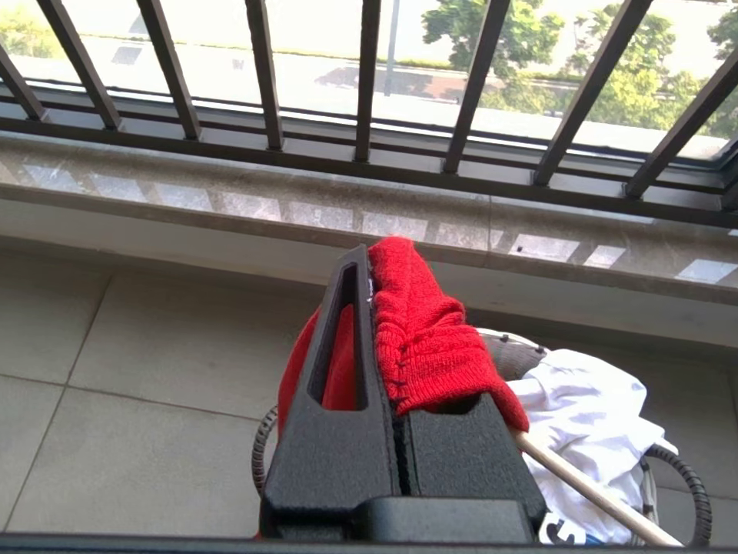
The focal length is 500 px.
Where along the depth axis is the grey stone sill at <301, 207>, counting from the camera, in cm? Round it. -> approx. 76 centimetres
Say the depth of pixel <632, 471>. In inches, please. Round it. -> approx. 20 inches
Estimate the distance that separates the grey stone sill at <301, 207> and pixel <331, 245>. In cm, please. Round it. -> approx. 7 centimetres
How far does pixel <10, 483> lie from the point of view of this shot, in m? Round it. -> approx. 0.79 metres
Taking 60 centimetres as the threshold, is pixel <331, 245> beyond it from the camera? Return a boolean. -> true
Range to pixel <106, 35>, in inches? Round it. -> approx. 27 inches
